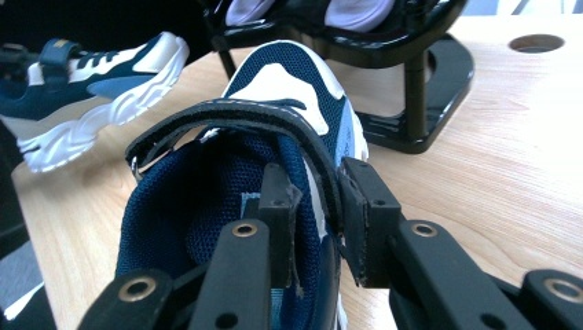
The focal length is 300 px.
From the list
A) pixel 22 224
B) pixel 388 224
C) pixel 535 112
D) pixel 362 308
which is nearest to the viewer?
pixel 388 224

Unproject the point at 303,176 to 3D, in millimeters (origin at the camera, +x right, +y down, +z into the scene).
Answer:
(4, 4, 98)

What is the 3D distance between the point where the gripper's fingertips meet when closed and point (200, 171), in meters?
0.05

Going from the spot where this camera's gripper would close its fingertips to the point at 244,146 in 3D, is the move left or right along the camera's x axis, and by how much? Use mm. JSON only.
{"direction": "left", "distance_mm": 29}

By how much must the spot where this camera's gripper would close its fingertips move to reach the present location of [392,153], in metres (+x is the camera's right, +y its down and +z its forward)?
(0.084, -0.019, 0.158)

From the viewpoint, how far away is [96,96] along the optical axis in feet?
1.02

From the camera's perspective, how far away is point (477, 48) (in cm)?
36.4

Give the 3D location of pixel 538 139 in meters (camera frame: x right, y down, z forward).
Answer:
(0.199, -0.021, 0.237)

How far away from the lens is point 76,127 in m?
0.32

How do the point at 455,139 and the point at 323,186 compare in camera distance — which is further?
the point at 455,139

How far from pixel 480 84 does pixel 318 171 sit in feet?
0.98

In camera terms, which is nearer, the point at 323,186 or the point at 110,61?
the point at 323,186

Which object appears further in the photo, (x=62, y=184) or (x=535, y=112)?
(x=62, y=184)

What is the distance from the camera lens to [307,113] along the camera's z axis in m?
0.14

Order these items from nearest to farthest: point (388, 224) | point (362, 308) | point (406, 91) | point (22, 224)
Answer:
point (388, 224)
point (362, 308)
point (406, 91)
point (22, 224)

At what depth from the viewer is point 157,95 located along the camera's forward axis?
0.33 metres

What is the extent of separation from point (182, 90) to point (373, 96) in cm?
34.2

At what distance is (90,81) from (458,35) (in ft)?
1.49

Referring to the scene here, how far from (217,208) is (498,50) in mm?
386

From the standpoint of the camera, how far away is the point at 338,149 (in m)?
0.13

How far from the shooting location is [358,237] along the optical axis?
8.1 cm

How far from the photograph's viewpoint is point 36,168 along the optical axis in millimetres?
329

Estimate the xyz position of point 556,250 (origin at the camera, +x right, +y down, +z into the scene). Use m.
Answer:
(0.157, 0.050, 0.174)

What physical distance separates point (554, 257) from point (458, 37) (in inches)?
12.86

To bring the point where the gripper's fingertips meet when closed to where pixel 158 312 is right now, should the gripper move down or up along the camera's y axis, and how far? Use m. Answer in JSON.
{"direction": "down", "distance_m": 0.017}

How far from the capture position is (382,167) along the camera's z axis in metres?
0.26

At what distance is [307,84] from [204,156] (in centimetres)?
6.8
